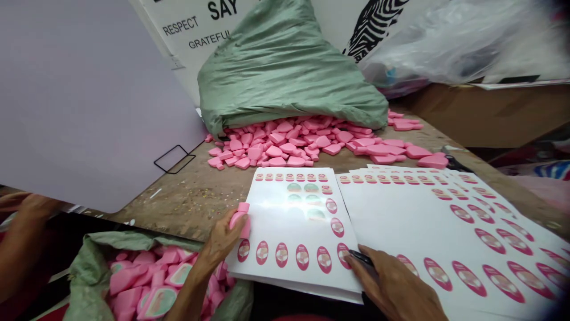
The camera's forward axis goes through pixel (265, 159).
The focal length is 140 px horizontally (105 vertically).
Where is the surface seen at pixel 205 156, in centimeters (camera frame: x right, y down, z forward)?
(-28.0, -1.6, 64.9)

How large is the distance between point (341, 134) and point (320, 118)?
15.1cm

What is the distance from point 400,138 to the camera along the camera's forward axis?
0.567m

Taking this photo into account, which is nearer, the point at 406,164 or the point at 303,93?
the point at 406,164

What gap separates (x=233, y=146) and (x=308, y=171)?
0.347m

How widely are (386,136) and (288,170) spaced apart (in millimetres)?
488

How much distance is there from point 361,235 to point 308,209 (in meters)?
0.117

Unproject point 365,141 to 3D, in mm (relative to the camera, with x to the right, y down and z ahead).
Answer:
(368, -86, 508)

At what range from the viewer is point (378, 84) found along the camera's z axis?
2.324ft

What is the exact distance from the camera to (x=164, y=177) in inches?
22.16

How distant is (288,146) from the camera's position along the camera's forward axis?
21.50 inches

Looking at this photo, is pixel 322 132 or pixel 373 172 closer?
pixel 373 172

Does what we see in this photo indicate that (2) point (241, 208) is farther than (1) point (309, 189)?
No

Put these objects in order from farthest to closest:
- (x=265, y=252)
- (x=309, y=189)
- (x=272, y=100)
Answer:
(x=272, y=100) > (x=309, y=189) > (x=265, y=252)

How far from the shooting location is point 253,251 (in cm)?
29.0

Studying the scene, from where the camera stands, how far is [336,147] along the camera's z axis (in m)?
0.534

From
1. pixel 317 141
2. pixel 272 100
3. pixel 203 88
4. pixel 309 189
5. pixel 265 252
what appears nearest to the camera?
pixel 265 252

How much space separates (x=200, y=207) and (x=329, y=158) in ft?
1.630

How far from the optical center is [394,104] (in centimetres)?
82.4

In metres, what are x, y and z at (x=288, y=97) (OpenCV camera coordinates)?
(0.099, -0.355, 0.593)

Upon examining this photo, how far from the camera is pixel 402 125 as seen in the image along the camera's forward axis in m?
0.601

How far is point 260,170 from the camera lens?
49.2 centimetres

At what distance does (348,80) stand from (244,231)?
834mm
